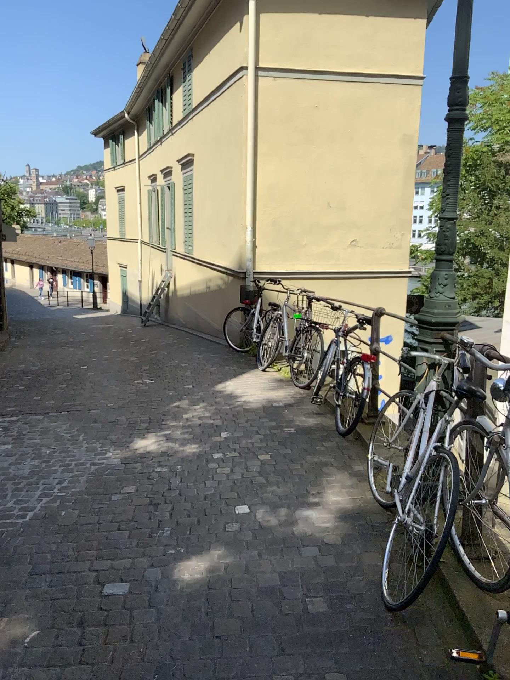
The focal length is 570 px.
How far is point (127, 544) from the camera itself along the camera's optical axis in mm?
2834

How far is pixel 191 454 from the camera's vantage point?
4.16 m

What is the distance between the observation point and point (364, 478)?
12.1 feet

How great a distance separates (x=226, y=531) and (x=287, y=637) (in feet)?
2.90

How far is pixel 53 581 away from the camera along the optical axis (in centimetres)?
252

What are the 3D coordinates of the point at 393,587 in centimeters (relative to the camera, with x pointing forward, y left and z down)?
(235, -57, 103)

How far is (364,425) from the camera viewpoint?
15.7ft

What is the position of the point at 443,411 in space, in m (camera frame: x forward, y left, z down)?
(2.73, -0.90, 0.35)

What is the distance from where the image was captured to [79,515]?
3176mm

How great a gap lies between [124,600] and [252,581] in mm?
542

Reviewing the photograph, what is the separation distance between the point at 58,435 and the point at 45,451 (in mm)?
384

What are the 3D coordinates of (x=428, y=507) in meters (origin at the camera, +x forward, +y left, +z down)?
(2.36, -0.71, 0.70)

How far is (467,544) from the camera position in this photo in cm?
260

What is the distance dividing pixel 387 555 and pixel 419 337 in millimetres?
1238

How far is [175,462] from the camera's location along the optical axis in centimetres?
399

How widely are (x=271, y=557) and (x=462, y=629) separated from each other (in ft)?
2.91

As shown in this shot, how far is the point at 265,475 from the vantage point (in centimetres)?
372
